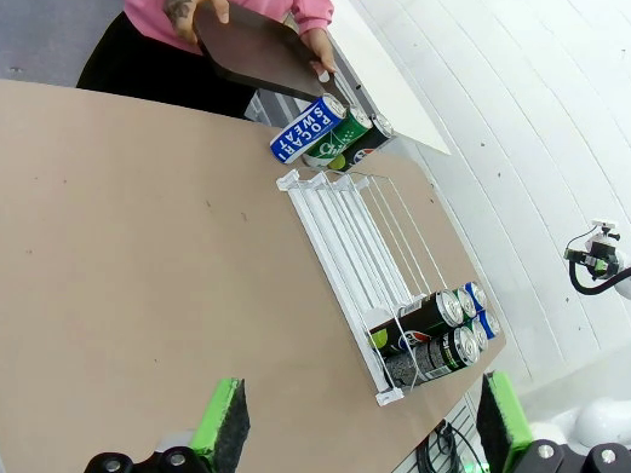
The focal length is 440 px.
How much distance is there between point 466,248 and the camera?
2.10m

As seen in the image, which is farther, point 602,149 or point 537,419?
point 537,419

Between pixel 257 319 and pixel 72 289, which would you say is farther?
pixel 257 319

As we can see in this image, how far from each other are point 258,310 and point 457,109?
1.92 meters

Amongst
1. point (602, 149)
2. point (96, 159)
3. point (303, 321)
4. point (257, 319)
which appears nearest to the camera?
point (96, 159)

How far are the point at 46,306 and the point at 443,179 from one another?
2.07m

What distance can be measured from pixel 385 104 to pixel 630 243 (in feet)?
4.24

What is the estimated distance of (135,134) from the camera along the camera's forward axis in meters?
0.52

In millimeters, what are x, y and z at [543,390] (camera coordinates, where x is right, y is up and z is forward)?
(1121, -735, 1849)

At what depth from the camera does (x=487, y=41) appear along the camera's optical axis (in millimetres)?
1985

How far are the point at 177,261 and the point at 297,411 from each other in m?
0.23

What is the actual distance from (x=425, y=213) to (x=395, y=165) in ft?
0.49

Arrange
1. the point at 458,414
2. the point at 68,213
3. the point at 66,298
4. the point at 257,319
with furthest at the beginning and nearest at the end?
the point at 458,414 → the point at 257,319 → the point at 68,213 → the point at 66,298

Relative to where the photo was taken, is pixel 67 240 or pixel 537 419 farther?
pixel 537 419

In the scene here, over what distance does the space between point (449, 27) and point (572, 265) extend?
1.61 meters

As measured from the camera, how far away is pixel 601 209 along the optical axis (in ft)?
5.58

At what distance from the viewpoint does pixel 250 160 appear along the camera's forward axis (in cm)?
66.8

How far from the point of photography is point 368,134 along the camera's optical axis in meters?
0.78

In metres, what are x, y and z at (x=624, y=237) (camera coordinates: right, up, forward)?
(1.398, 0.016, 1.640)

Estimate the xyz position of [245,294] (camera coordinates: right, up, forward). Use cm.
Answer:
(-8.6, -7.0, 52.4)

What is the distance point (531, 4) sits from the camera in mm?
1827

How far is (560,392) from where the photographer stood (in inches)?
70.79

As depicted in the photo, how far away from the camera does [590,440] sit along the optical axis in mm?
757
